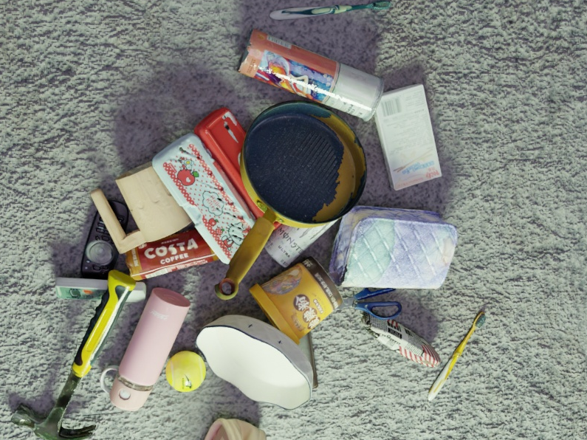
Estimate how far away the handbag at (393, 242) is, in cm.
110.6
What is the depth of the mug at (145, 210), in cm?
101.6
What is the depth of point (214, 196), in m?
0.993
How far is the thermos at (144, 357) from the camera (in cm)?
108.8
